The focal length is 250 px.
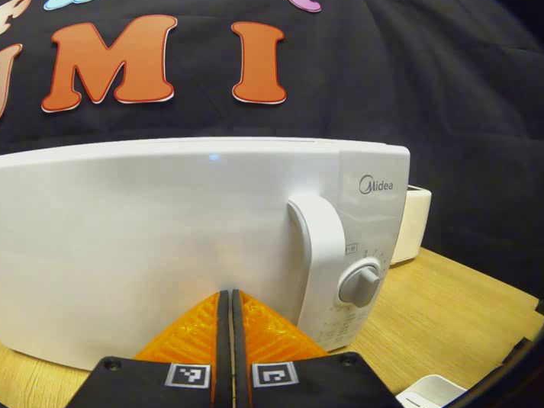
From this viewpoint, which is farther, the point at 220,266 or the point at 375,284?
the point at 375,284

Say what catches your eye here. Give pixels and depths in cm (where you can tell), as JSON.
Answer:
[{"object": "round grey knob", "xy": [360, 286], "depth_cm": 17.0}, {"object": "white tray", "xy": [431, 396]}, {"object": "tall white handle", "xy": [320, 259], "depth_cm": 12.6}, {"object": "wooden table", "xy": [451, 304]}]

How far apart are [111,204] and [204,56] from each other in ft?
1.953

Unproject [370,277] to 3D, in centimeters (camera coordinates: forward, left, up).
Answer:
(16.5, -7.5, -6.1)

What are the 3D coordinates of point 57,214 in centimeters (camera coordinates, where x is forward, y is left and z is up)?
(9.5, 11.5, -0.9)

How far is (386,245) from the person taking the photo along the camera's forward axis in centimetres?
18.3

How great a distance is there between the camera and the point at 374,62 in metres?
0.617

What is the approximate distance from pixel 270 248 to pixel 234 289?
38 millimetres

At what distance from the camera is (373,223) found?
0.554ft

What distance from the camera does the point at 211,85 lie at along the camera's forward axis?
0.532 meters

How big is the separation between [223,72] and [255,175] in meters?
0.552

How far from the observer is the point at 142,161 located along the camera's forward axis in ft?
0.345

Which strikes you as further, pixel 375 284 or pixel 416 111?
pixel 416 111

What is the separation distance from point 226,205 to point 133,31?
67.3 centimetres

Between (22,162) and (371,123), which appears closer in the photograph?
(22,162)

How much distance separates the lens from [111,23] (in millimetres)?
373

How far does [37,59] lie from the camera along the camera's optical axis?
304 millimetres

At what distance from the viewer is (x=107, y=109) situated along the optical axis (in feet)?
1.527
